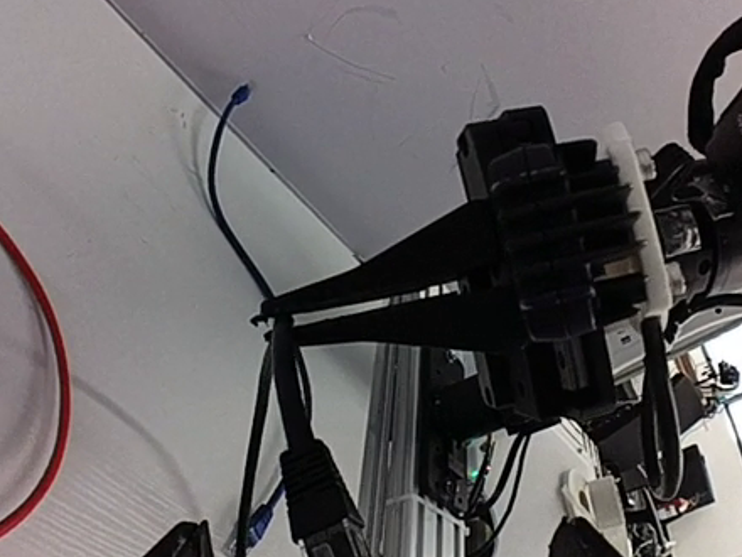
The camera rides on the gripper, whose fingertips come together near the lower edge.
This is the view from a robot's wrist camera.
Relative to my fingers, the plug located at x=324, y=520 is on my left.
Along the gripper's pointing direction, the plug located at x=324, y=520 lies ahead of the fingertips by 14 millimetres.
